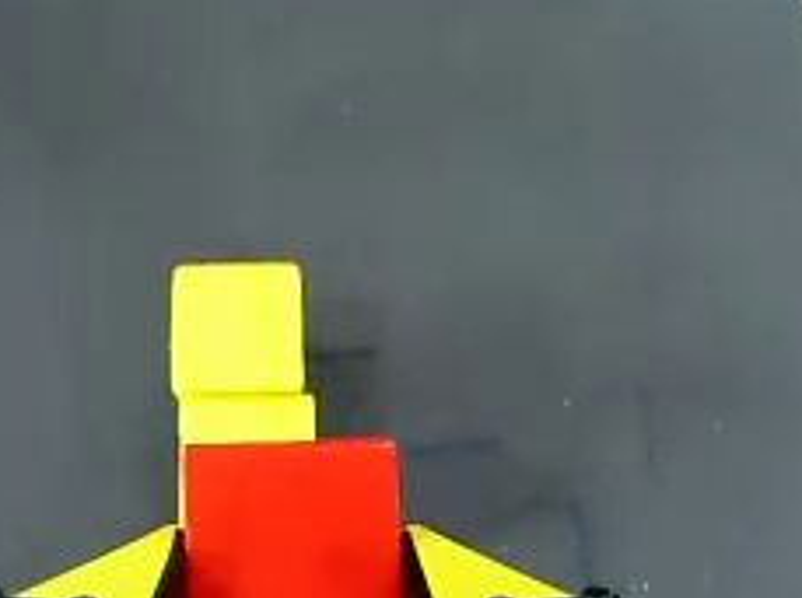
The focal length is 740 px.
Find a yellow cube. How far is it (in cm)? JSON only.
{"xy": [239, 312], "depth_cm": 16.9}
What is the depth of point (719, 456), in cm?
25.0
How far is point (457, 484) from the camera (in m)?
0.244
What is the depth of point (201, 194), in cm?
27.9
